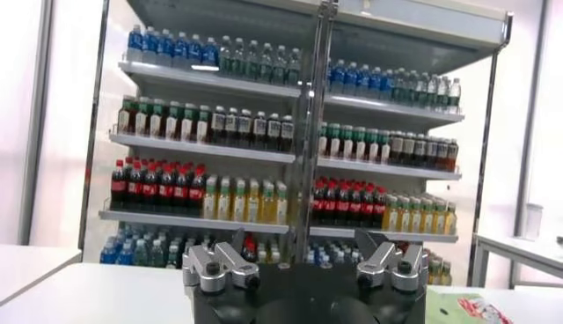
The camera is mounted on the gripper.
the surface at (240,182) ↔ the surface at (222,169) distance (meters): 0.31
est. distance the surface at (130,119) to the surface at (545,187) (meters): 3.17
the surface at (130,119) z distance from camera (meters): 1.40
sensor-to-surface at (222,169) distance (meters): 1.76
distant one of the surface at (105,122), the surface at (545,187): surface at (545,187)
